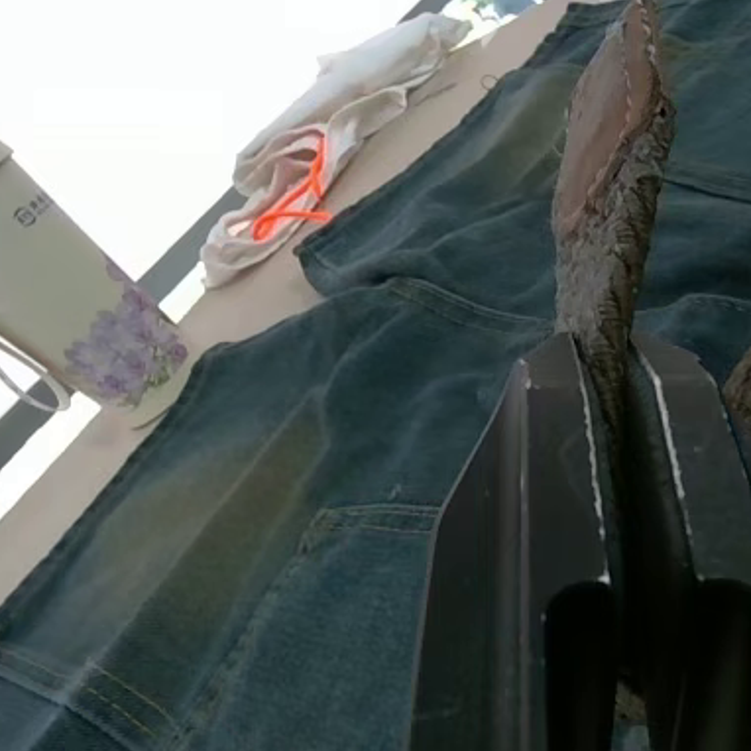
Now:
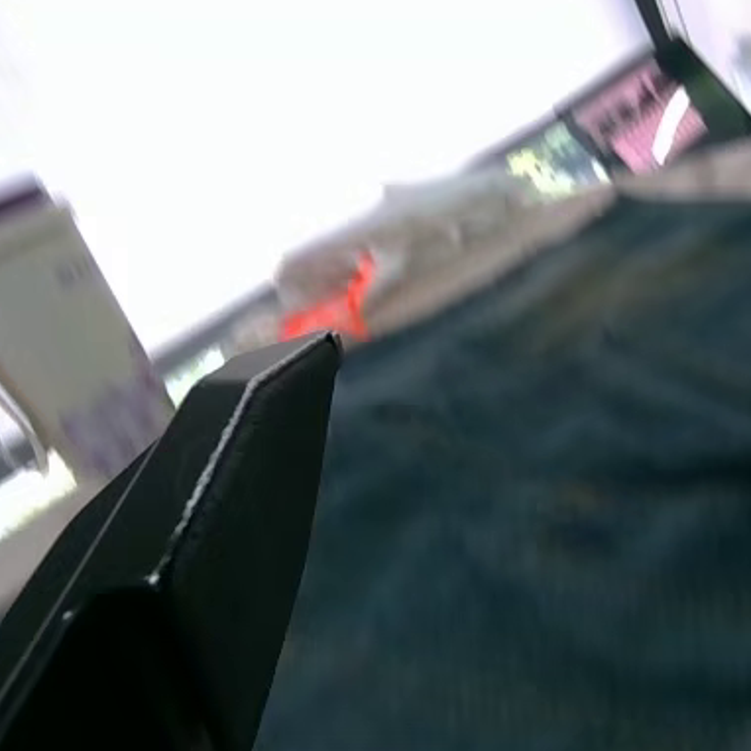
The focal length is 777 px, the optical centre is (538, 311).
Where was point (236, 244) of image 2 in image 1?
[185, 150]
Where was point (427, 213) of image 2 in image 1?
[366, 76]
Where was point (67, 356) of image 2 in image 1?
[53, 293]
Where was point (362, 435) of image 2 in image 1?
[360, 305]
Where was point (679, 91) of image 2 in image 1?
out of view
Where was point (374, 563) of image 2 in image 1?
[400, 415]
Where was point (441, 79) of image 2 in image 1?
out of view
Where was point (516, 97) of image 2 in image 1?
out of view
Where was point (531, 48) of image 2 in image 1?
out of view
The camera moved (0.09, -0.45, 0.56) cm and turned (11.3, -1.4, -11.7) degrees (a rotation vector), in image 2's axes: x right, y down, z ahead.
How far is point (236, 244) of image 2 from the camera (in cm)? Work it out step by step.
Same point in image 1: (185, 150)
Lens distortion: small
Without the rotation = (185, 150) rotated by (-11.3, 1.4, 11.7) degrees = (240, 242)
Disparity in x = 240 − 236 = 4 px, too small to triangulate
Estimated depth ≈ 82.2 cm
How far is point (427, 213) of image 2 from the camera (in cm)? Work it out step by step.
Same point in image 1: (366, 76)
Lens distortion: small
Without the rotation = (366, 76) rotated by (-11.3, 1.4, 11.7) degrees = (426, 209)
Disparity in y = 209 − 213 = -4 px, too small to triangulate
Estimated depth ≈ 69.9 cm
